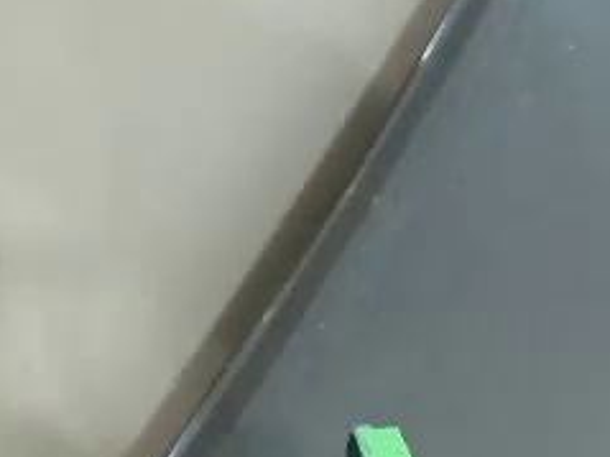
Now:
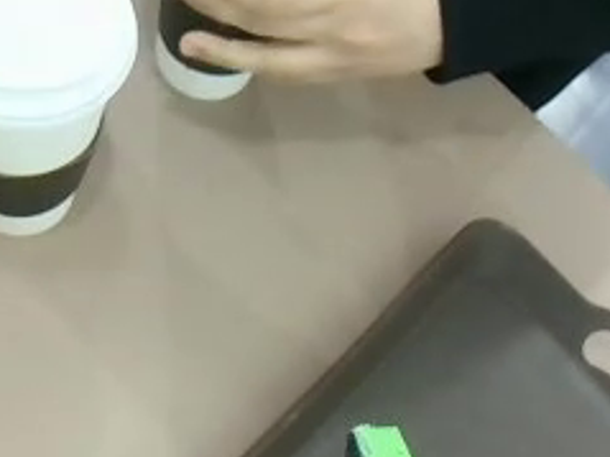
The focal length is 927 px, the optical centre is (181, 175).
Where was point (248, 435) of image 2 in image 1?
[263, 226]
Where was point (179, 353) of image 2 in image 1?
[115, 98]
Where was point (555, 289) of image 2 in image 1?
out of view
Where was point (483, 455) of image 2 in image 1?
out of view
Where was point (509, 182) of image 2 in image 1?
out of view
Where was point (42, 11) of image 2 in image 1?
out of view
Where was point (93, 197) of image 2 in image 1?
out of view
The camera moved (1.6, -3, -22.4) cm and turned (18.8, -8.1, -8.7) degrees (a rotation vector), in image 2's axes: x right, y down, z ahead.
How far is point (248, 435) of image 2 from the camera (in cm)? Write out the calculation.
In image 1: (263, 226)
Lens distortion: too large to triangulate
Estimated depth ≈ 46.4 cm
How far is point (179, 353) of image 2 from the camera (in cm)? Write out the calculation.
In image 1: (115, 98)
Lens distortion: small
Without the rotation = (115, 98) rotated by (-18.8, 8.1, 8.7) degrees = (236, 407)
Parallax in x = 236 − 179 = 57 px
Pixels from centre = 236 − 181 = 55 px
Depth = (focal length × move right − pixels from centre × move ahead) / parallax = (927 × 1.6 − 55 × (-22.4)) / 57 = (1483.2 − (-1232)) / 57 = 2715.2 / 57 = 47.6 cm
